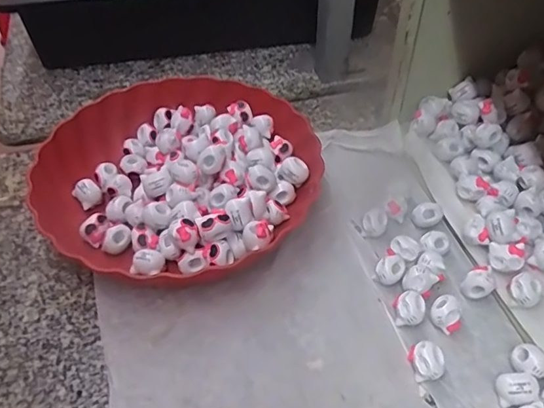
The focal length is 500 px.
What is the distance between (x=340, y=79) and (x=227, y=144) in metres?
0.21

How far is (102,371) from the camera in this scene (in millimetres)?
354

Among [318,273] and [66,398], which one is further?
[318,273]

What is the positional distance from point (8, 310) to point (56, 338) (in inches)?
1.97

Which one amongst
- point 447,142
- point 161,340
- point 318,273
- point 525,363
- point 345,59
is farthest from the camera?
point 345,59

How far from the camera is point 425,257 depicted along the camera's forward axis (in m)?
0.39

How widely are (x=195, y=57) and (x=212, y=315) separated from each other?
0.37 metres

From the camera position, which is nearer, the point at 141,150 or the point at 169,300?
the point at 169,300

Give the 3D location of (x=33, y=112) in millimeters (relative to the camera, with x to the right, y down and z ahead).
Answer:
(-265, -101, 556)

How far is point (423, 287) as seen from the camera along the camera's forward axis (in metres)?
0.38

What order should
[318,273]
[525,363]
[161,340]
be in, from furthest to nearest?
[318,273] > [161,340] > [525,363]

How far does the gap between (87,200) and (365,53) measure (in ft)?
1.25

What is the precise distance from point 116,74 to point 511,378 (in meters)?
0.53

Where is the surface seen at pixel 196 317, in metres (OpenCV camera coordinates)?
(-0.058, 0.086, 0.379)

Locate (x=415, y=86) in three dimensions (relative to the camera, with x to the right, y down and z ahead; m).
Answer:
(0.141, -0.116, 0.492)

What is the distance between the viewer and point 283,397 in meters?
0.34

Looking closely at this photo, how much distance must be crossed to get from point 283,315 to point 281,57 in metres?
0.36

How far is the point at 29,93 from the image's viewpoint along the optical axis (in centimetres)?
58.1

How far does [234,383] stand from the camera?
1.131 ft

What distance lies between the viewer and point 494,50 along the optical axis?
47.8 cm

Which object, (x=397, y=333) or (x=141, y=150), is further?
(x=141, y=150)

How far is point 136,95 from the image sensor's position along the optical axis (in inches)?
20.10

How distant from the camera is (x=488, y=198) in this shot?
41.4 centimetres
